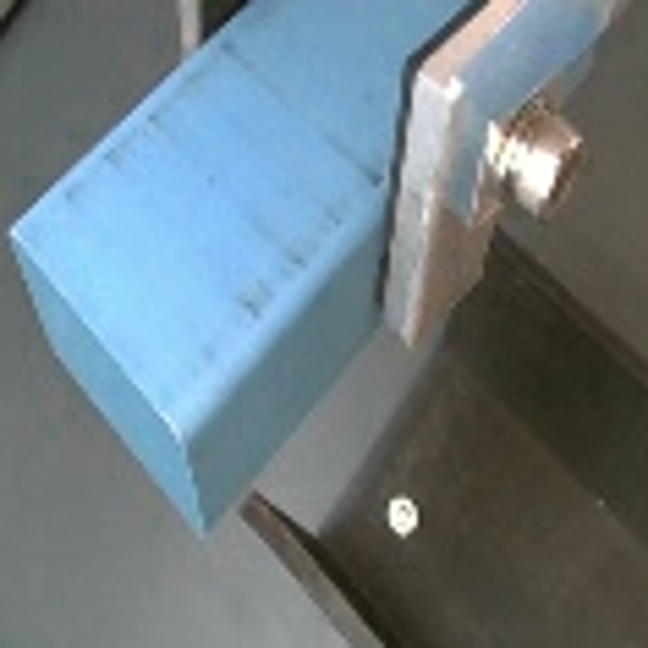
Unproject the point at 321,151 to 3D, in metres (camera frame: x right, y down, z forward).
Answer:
(-0.001, -0.021, 0.140)

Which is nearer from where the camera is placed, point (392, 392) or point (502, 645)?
point (502, 645)

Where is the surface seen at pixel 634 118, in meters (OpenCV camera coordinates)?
(0.114, -0.057, 0.326)

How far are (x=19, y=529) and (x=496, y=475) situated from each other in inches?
7.69

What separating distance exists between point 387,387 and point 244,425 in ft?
0.651

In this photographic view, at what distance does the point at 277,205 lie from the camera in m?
0.134

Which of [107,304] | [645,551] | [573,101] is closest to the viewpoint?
[107,304]

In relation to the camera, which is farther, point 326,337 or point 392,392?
point 392,392

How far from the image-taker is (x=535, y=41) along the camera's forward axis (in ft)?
0.384

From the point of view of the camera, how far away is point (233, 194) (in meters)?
0.135

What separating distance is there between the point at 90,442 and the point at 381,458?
0.124m

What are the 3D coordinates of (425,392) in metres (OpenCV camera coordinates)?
(0.036, 0.019, 0.313)

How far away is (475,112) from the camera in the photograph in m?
0.115

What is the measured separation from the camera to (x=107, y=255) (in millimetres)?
129

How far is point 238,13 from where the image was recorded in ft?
0.498

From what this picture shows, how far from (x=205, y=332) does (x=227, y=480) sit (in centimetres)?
2.0

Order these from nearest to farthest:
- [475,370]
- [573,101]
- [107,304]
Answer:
[107,304], [475,370], [573,101]

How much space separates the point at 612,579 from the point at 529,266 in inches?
3.16

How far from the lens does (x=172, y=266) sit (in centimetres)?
12.9

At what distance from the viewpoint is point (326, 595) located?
250 mm

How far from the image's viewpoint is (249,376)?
124 millimetres

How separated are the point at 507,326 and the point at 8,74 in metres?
0.264

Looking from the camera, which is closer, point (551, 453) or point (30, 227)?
point (30, 227)
